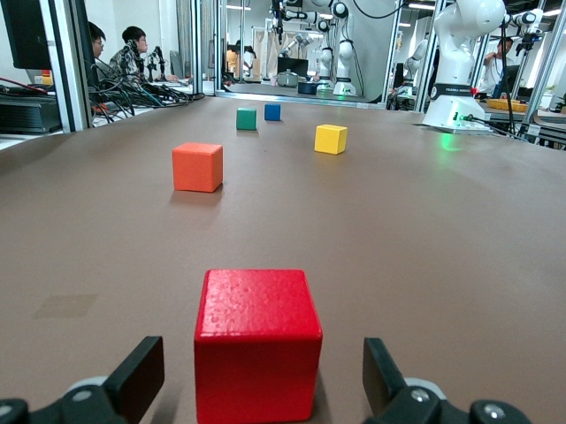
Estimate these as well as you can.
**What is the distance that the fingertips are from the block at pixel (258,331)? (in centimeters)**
3.9

